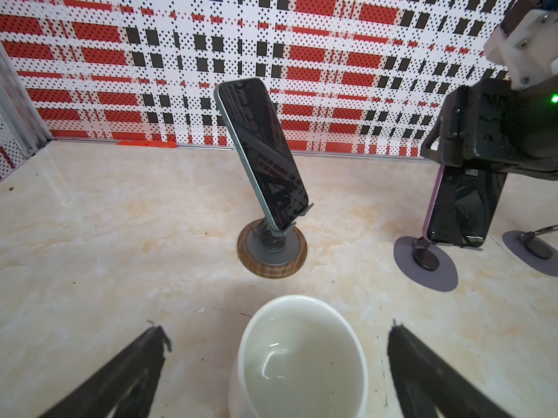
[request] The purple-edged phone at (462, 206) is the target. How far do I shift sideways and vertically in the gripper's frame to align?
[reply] Right by 20.9 centimetres / down by 3.0 centimetres.
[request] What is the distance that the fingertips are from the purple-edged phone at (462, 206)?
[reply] 27.1 centimetres.
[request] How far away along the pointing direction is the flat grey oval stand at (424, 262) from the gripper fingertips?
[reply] 19.2 centimetres.
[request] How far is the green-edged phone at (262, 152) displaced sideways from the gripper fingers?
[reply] Left by 1.2 centimetres.
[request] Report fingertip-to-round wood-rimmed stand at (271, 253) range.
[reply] 20.1 centimetres.
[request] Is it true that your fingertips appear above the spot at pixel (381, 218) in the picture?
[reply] No.
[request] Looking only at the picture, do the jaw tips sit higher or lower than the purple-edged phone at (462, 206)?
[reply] Lower.
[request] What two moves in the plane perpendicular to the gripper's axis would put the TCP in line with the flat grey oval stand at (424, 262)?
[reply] Right by 20.5 centimetres / down by 12.1 centimetres.
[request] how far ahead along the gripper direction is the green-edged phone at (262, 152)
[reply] 17.6 centimetres.
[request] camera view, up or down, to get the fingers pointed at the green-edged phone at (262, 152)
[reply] Up.
